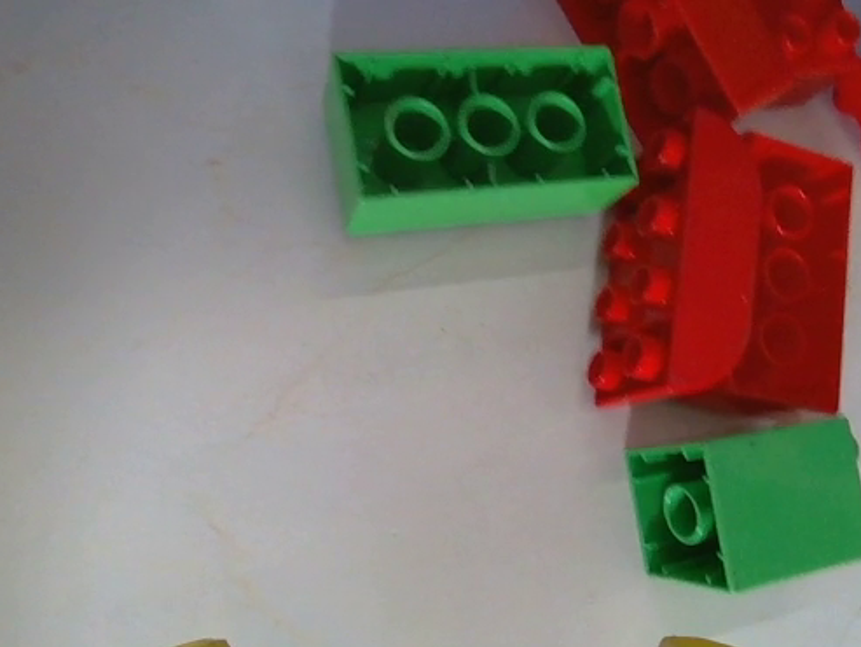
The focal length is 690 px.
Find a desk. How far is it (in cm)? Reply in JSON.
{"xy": [138, 439], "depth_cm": 14.1}
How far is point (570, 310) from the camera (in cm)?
16.9
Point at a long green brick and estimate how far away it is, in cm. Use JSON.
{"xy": [484, 139], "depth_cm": 15.2}
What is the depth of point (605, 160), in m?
0.154
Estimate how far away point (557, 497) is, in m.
0.164
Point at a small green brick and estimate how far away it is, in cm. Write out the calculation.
Location: (748, 507)
Edges: (740, 434), (765, 584)
Size in the image = sqrt((765 - 740)^2 + (584 - 434)^2) = 152 px
True size ≈ 3.1 cm
Depth = focal length * true size / size in the image = 690 * 3.1 / 152 = 14.1 cm
